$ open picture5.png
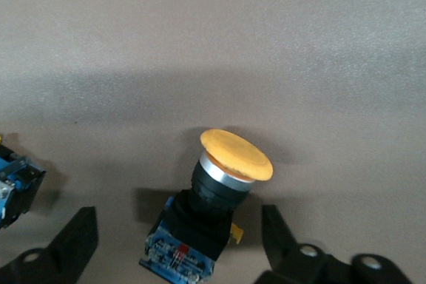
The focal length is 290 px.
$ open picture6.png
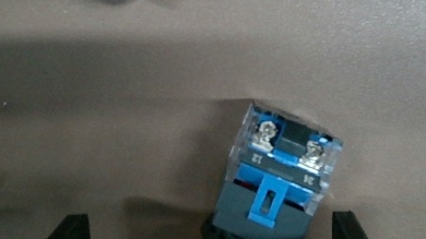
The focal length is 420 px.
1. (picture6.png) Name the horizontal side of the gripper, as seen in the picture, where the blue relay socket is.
right
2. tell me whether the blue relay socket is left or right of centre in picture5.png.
left
